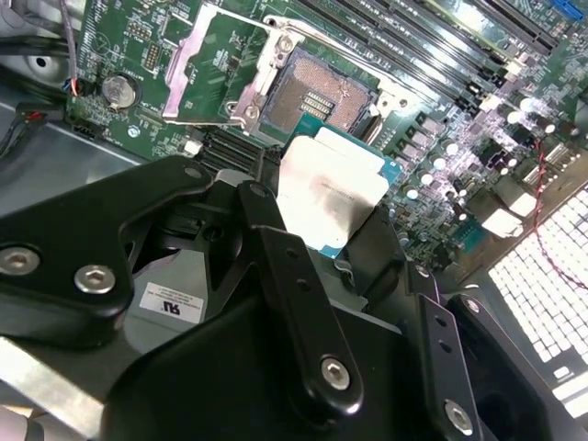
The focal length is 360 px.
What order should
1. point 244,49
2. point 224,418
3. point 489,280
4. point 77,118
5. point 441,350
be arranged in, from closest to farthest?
1. point 224,418
2. point 441,350
3. point 244,49
4. point 77,118
5. point 489,280

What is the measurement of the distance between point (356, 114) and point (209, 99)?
0.10 meters

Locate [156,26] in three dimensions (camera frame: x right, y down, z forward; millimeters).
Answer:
(-78, -111, 207)

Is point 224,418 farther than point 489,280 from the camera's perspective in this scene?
No

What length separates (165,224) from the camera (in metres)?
0.10

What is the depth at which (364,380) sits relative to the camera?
0.07m

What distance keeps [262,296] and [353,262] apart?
2.98 inches

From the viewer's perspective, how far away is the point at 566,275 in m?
0.21

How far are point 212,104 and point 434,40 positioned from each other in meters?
0.14

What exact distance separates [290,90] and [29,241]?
0.612 ft

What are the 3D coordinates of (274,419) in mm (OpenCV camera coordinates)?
(-3, 32, 58)

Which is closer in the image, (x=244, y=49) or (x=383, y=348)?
(x=383, y=348)

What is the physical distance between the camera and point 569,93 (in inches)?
8.83

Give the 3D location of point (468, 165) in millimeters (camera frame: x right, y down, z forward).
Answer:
(123, -37, 254)

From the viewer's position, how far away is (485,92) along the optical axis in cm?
21.2

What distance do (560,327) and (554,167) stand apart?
105 mm

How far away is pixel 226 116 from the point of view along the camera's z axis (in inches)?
9.30

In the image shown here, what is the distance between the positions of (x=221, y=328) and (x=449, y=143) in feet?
0.71

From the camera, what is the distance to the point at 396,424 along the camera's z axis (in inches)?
2.67

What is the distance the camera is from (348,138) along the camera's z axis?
5.63 inches

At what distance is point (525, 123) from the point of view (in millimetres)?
234

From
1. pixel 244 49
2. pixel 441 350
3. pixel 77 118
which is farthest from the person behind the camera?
pixel 77 118

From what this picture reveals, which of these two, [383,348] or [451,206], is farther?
[451,206]
